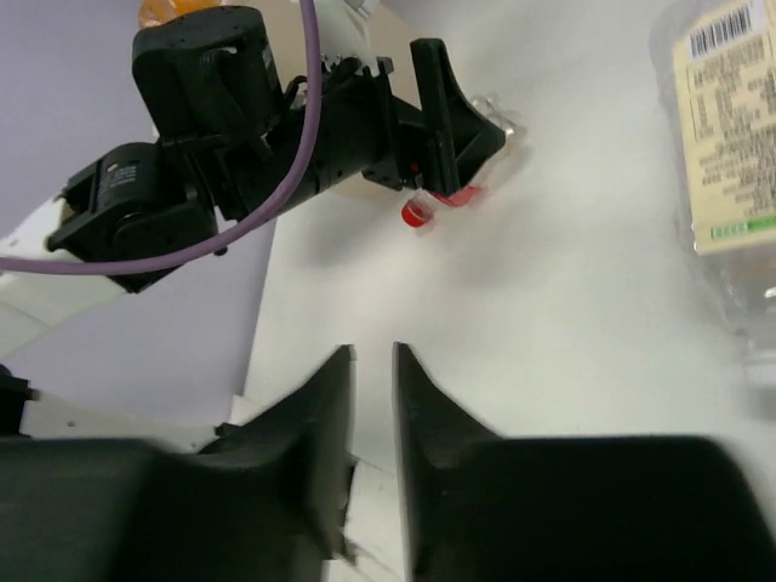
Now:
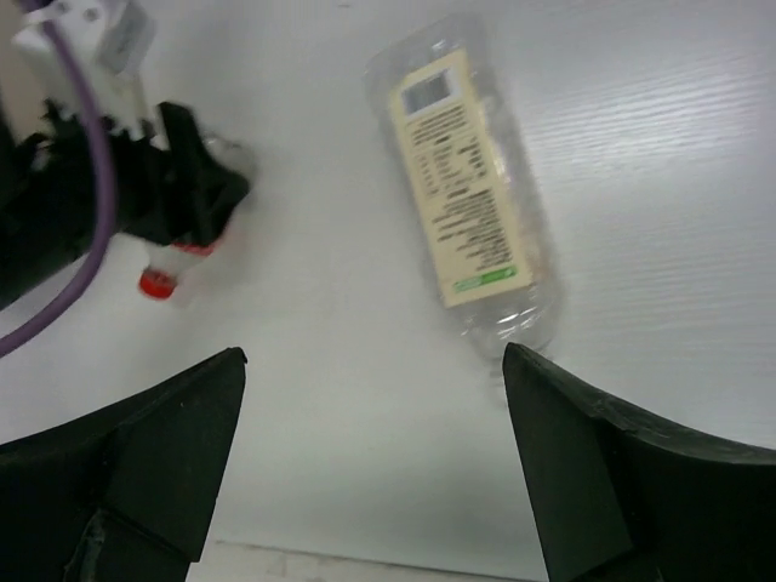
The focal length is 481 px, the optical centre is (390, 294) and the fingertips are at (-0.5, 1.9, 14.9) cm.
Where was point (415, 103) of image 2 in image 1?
[704, 44]
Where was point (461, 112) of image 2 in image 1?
[759, 44]
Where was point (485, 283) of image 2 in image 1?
[754, 230]
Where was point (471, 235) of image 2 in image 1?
[744, 177]
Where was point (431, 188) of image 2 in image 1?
[705, 128]
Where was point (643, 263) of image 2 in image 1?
out of view
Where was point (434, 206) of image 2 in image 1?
[705, 145]
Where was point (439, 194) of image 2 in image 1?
[714, 133]
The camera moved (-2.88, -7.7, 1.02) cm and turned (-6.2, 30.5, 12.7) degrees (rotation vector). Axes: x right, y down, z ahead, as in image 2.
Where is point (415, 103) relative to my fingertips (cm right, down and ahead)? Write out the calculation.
Same point in image 1: (704, 44)
Lens distortion: small
Without the rotation = (704, 44) rotated by (6.2, -30.5, -12.7) degrees = (363, -15)
Disparity in y = -15 - 103 = -118 px
Pixels from centre = -15 - 294 = -309 px
Depth = (focal length * move down - pixels from centre * move ahead) / disparity = (481 * (-7.7) - (-309) * 1.02) / (-118) = (-3703.7 - (-315.18)) / (-118) = -3388.52 / (-118) = 28.7 cm
Right of the camera = (x - centre x) * depth / focal length = (415 - 390) * 28.7 / 481 = 1.5 cm
Down from the camera = (y - centre y) * depth / focal length = (103 - 294) * 28.7 / 481 = -11.4 cm
Offset = (right, down, depth) - fingertips = (1.5, -11.4, 28.7) - (-0.5, 1.9, 14.9) = (2.0, -13.3, 13.8) cm
Between the fingers? no
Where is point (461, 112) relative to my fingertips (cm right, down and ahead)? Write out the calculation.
Same point in image 1: (759, 44)
Lens distortion: small
Without the rotation = (759, 44) rotated by (6.2, -30.5, -12.7) degrees = (405, -12)
Disparity in y = -12 - 112 = -124 px
Pixels from centre = -12 - 294 = -306 px
Depth = (focal length * move down - pixels from centre * move ahead) / disparity = (481 * (-7.7) - (-306) * 1.02) / (-124) = (-3703.7 - (-312.12)) / (-124) = -3391.58 / (-124) = 27.4 cm
Right of the camera = (x - centre x) * depth / focal length = (461 - 390) * 27.4 / 481 = 4.0 cm
Down from the camera = (y - centre y) * depth / focal length = (112 - 294) * 27.4 / 481 = -10.4 cm
Offset = (right, down, depth) - fingertips = (4.0, -10.4, 27.4) - (-0.5, 1.9, 14.9) = (4.5, -12.3, 12.5) cm
Between the fingers? no
